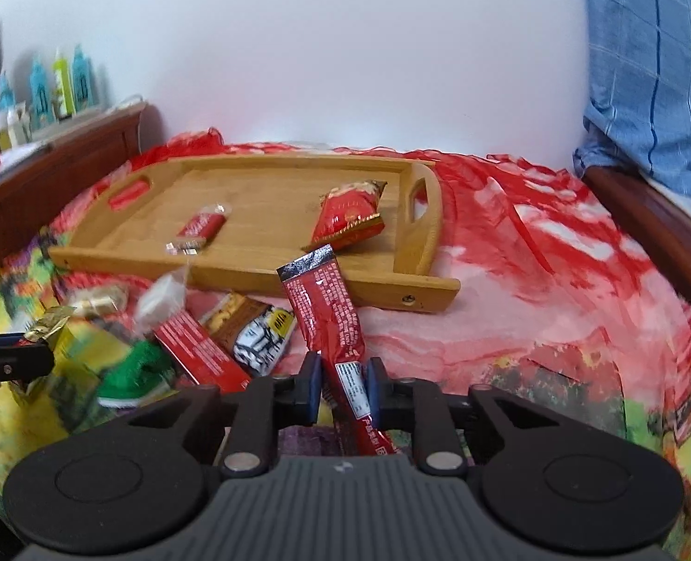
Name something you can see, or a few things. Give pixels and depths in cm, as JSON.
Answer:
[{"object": "long red stick pack", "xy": [330, 317], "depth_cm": 16.9}, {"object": "brown-and-white packet", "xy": [256, 331], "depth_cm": 19.7}]

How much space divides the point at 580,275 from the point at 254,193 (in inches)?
13.48

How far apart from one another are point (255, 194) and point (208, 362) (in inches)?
9.37

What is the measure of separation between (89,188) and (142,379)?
1.698 feet

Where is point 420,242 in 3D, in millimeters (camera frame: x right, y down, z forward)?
(54, -28, 246)

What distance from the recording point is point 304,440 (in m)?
0.16

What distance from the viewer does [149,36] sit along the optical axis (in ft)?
1.79

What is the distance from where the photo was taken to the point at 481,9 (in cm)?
45.3

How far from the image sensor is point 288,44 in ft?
1.82

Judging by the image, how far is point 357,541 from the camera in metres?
0.04

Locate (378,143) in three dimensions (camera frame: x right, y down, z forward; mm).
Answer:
(65, -273, 653)

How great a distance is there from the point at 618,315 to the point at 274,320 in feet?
0.85

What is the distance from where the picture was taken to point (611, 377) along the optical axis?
16.8cm

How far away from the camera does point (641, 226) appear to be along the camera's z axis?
0.35 meters

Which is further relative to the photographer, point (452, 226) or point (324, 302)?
point (452, 226)

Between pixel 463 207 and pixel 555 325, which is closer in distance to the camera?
pixel 555 325

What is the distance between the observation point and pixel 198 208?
0.34 meters

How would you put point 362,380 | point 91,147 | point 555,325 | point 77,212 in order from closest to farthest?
1. point 362,380
2. point 555,325
3. point 77,212
4. point 91,147
